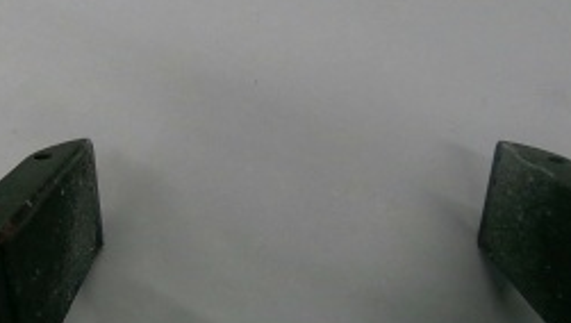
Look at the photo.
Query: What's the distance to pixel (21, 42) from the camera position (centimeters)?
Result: 14.7 cm.
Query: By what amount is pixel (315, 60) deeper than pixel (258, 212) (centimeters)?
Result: 2.1 cm.
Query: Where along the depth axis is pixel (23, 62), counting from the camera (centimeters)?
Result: 14.5 cm.
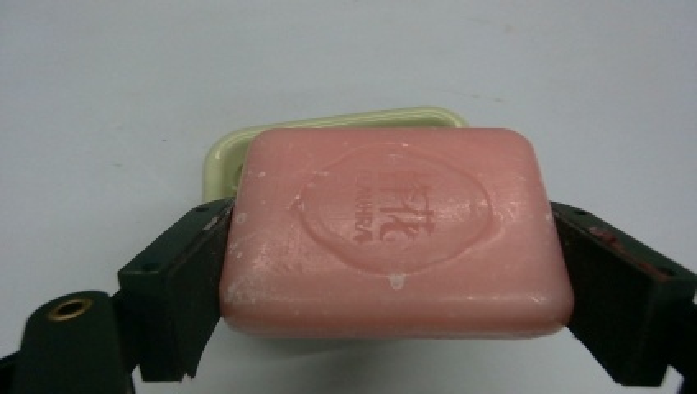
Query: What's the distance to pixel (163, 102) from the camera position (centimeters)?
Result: 21.1 cm.
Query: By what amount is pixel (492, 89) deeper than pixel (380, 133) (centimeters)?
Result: 12.8 cm.
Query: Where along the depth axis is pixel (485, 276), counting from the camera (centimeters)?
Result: 7.5 cm.
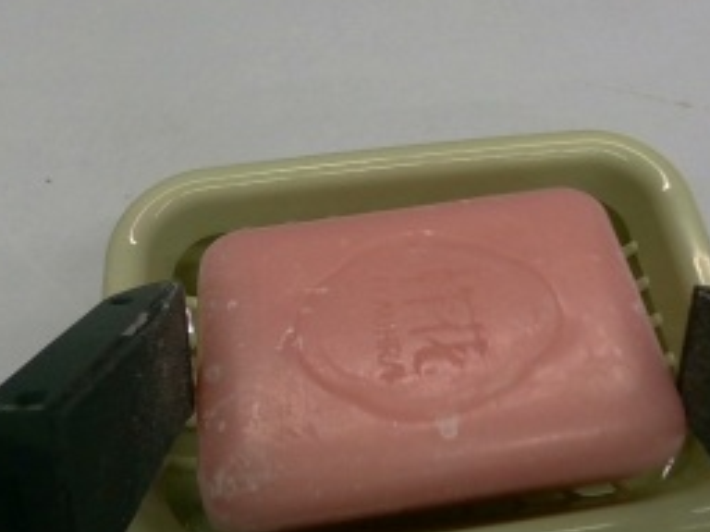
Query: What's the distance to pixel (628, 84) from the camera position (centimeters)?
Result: 17.9 cm.
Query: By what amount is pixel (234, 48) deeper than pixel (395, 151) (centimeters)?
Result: 6.1 cm.
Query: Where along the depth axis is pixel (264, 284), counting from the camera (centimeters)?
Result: 10.4 cm.
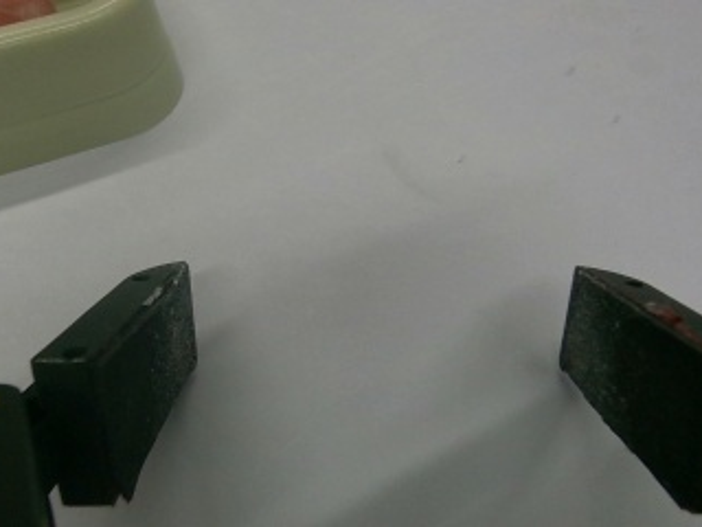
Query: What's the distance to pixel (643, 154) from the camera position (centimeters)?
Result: 13.9 cm.
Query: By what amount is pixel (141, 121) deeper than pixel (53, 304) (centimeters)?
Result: 2.3 cm.
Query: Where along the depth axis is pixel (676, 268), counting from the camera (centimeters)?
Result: 12.1 cm.
